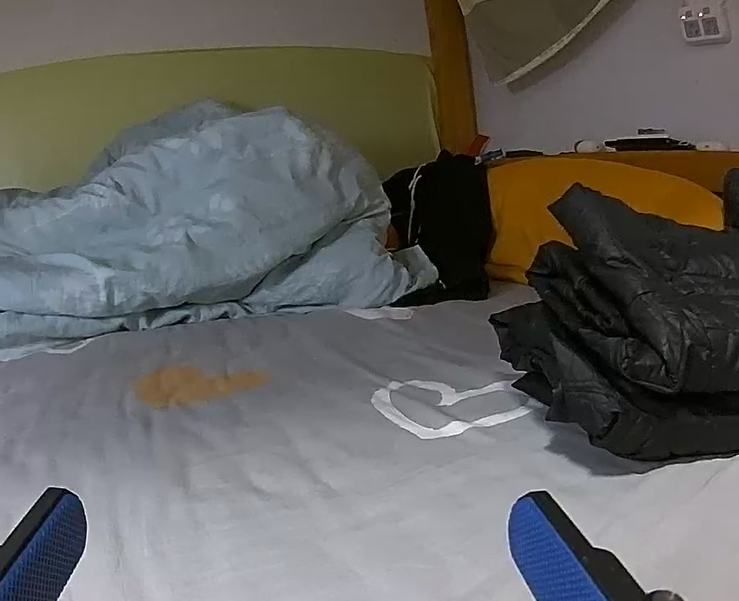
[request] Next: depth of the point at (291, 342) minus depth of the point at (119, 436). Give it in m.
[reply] by 0.236 meters
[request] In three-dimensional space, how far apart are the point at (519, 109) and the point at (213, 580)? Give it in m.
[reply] That's roughly 1.235 meters.
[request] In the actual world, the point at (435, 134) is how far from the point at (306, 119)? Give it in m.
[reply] It comes to 0.646 meters.
